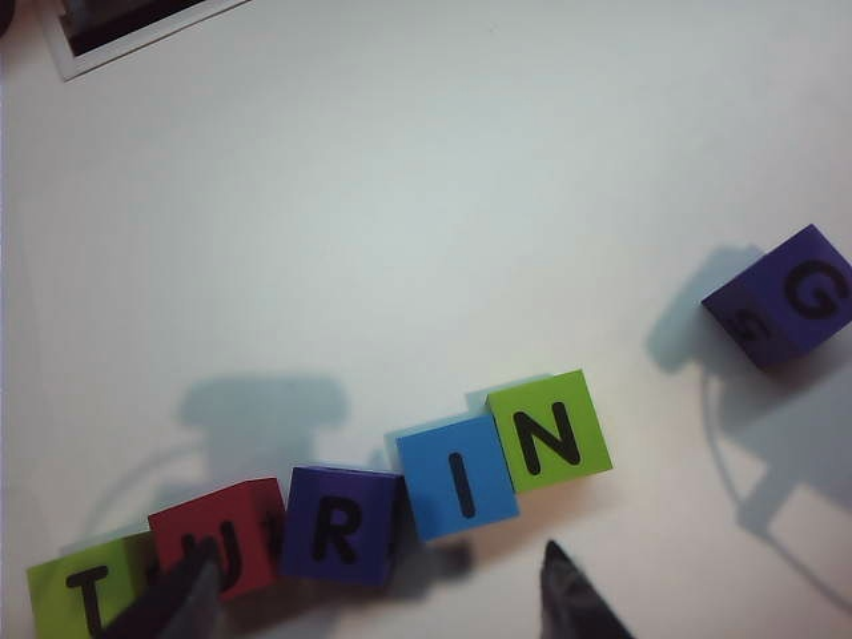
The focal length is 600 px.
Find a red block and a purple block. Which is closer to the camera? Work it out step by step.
Red block: at (241, 515), depth ≈ 27.2 cm
Purple block: at (788, 302), depth ≈ 30.2 cm
Comparison: 27.2 < 30.2
Answer: red block
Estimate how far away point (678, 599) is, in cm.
32.0
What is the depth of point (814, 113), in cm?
37.8
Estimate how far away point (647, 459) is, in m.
0.34
